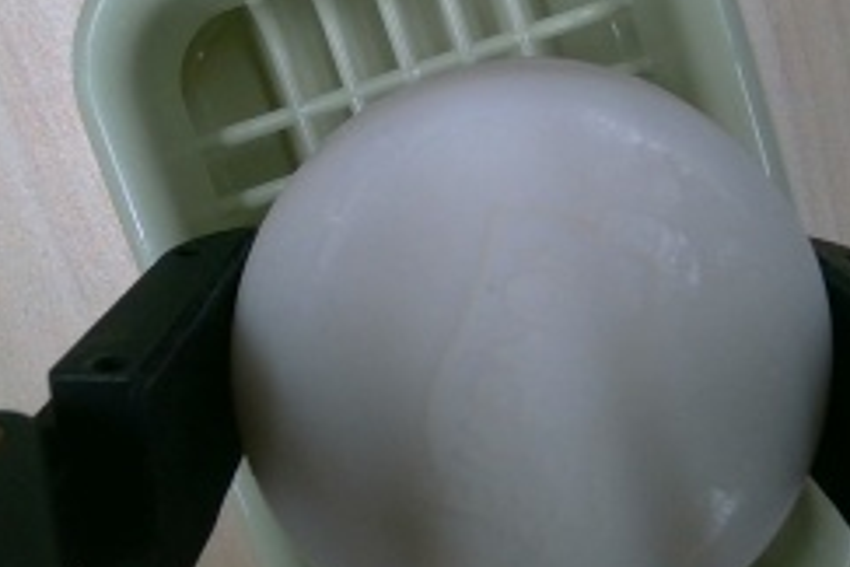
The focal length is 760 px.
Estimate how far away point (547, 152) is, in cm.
7.1
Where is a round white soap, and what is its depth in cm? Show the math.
Location: (533, 337)
Endpoints: (236, 350), (827, 350)
Span in pixels = 827 − 236 = 591 px
Physical span ≈ 6.0 cm
Depth = focal length × physical span / span in pixels = 760 × 6.0 / 591 = 7.7 cm
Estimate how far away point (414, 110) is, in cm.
7.3
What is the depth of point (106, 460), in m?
0.067
